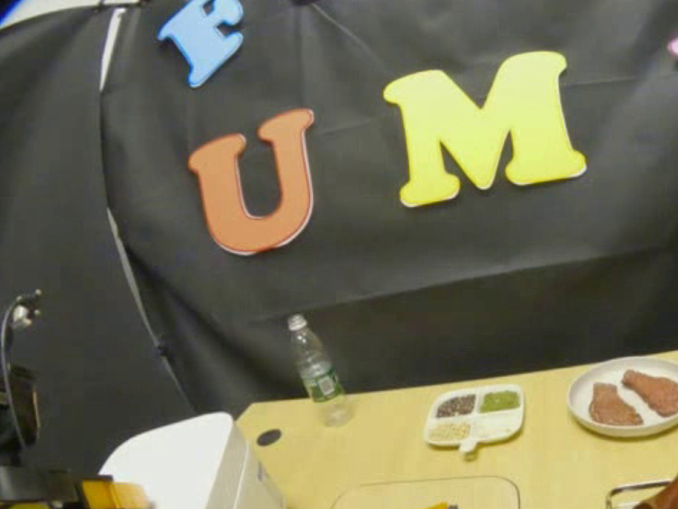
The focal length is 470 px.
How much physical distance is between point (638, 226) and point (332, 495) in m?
0.721

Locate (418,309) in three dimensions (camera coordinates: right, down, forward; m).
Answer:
(0.154, 0.121, 0.869)

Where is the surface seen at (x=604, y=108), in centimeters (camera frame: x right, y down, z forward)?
(44.0, -32.5, 70.3)

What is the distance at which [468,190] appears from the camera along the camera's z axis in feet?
2.684

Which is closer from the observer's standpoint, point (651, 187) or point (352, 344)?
point (651, 187)

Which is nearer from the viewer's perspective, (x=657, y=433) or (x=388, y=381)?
(x=657, y=433)

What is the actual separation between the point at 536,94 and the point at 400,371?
2.189 feet

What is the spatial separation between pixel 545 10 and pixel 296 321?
794 mm

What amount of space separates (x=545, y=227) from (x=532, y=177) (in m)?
0.110

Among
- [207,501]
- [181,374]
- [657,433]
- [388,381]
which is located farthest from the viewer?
[181,374]

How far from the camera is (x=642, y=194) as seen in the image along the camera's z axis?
677 mm

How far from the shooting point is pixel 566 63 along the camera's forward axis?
2.391ft

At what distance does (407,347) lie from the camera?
34.96 inches

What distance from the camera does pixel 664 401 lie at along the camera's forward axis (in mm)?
473

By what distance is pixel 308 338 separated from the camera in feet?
2.576

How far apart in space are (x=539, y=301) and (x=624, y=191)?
0.919 ft

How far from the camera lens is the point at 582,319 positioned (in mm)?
743

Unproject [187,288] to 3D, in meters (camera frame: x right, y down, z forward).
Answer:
(-0.374, 0.068, 1.059)

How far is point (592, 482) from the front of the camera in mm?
405

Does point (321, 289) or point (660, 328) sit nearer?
point (660, 328)

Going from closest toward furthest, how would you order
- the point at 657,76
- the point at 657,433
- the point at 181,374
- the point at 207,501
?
the point at 207,501 < the point at 657,433 < the point at 657,76 < the point at 181,374

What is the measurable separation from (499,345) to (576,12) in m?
0.772

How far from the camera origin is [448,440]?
1.959ft
